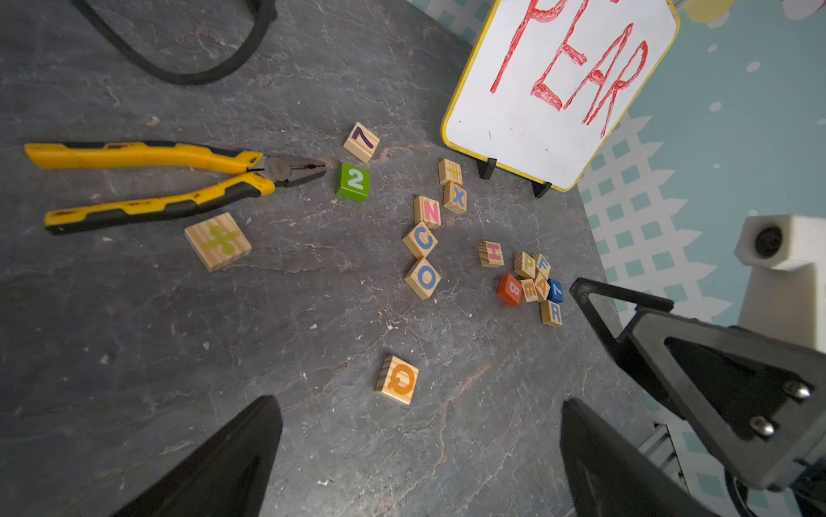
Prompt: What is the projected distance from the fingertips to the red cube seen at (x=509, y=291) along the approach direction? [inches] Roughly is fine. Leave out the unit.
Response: 10

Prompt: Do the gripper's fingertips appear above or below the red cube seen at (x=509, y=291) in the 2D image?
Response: below

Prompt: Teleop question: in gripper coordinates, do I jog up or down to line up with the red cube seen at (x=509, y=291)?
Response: down

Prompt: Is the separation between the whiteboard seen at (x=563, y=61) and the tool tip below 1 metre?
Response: yes

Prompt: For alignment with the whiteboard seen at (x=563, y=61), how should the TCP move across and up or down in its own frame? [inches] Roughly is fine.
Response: 7 to the right, 5 up

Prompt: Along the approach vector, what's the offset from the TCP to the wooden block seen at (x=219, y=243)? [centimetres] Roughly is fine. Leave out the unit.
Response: 12

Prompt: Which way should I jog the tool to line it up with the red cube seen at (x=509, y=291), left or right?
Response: right

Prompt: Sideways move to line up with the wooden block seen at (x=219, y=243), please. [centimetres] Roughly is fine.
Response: 14 to the left

